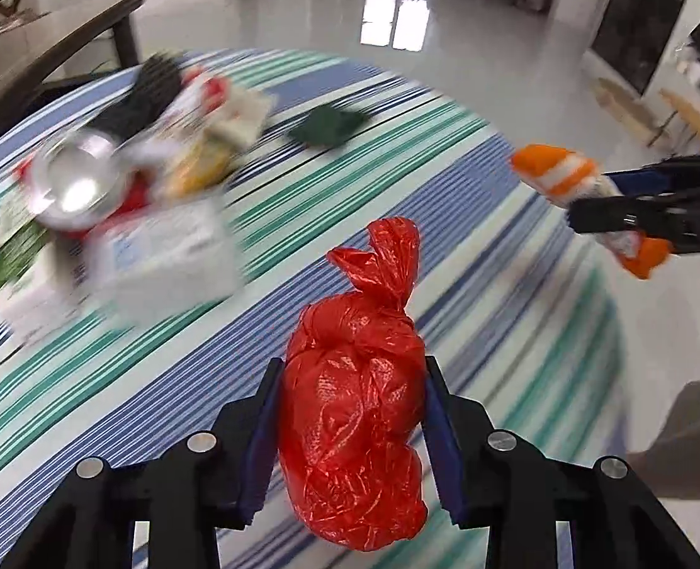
In the comparison between the point at (330, 140) and the point at (186, 177), the closer to the camera is the point at (186, 177).
Comparing the point at (658, 255) and the point at (641, 138), the smaller distance from the camera belongs to the point at (658, 255).
The point at (540, 531) has a depth from the camera of five centimetres.
The straight-line distance between the point at (186, 177) and the point at (330, 140) is fourteen centimetres.
Between the point at (630, 264) and the point at (420, 211), the one closer to the camera is the point at (630, 264).
The real-world distance between the point at (641, 138) and the point at (630, 264) is approximately two hundred two centimetres.
